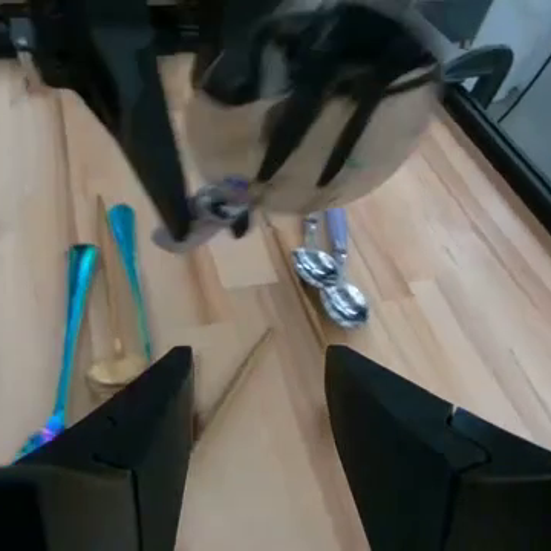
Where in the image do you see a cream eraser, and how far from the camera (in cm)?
no cream eraser in this image
